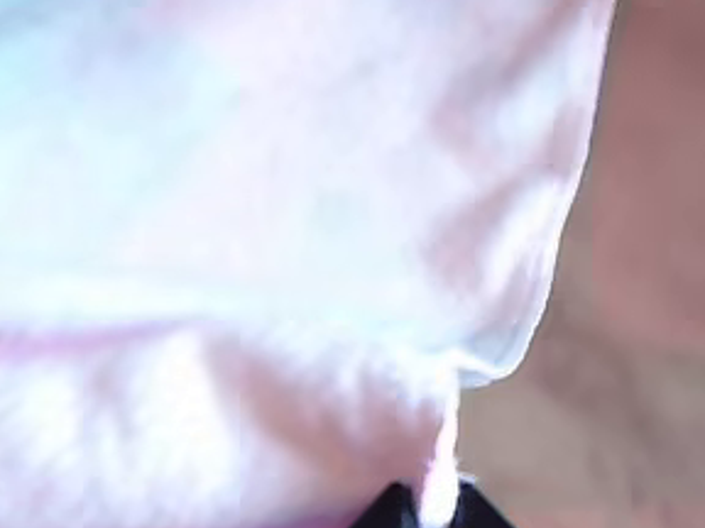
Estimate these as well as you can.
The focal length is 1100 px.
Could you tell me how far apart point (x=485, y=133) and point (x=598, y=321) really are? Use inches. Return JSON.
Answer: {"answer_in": 2.5}
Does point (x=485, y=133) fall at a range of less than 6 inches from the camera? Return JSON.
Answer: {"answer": false}
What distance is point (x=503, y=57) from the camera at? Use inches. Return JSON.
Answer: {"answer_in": 12.8}
